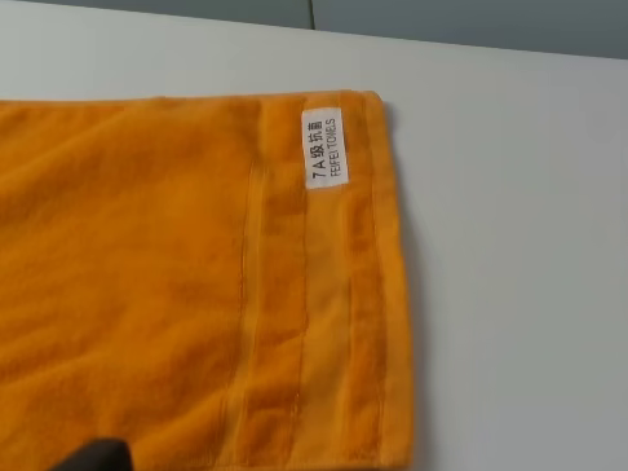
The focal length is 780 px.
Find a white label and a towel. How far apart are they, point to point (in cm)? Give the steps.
White label: at (323, 127), depth ≈ 53.3 cm
Towel: at (204, 302), depth ≈ 44.0 cm
Difference in the image plane ≈ 12.6 cm
Depth difference = 53.3 - 44.0 = 9.3 cm
Straight-line distance = √(difference in the image plane² + depth difference²) = √(12.6² + 9.3²) = 15.7 cm
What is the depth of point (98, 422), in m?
0.39
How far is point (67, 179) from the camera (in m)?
0.50
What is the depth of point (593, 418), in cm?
40.5
